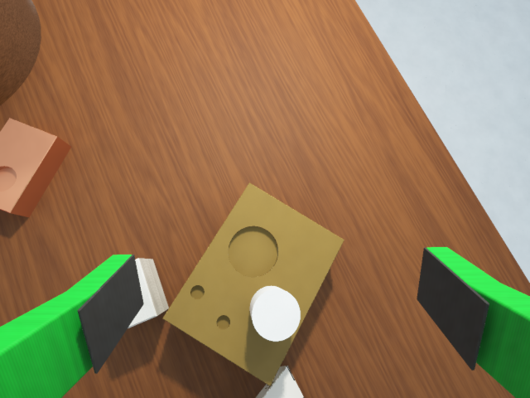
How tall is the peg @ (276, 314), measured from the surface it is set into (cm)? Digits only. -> 3.1
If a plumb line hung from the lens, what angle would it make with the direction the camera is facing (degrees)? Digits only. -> 14
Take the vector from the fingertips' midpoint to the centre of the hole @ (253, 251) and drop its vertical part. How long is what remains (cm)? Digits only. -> 1.5
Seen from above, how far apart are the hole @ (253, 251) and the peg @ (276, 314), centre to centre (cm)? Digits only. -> 4.7
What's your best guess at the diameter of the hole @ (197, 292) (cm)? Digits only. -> 1.1
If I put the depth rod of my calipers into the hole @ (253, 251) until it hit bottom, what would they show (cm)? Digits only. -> 0.4
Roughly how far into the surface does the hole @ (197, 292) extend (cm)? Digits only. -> 0.4
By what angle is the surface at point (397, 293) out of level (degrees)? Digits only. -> 0
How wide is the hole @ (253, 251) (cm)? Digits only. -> 4.2
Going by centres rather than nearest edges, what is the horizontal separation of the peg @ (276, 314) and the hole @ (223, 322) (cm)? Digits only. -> 3.9
